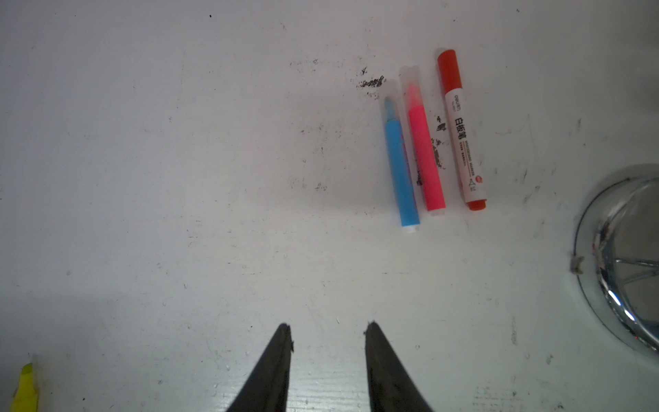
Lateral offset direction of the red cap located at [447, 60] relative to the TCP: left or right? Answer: Right
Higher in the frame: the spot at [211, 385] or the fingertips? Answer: The fingertips
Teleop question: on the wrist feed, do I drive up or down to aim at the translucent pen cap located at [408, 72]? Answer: Up
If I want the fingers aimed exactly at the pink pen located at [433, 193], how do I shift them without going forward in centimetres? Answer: Right 10 cm / up 0 cm
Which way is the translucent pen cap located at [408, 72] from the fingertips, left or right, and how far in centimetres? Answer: Right 8 cm
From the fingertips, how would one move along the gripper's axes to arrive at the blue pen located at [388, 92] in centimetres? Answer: Right 6 cm / up 8 cm / forward 19 cm
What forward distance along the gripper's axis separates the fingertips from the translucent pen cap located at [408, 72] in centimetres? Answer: 20 cm
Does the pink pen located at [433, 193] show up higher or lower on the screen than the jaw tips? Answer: Higher
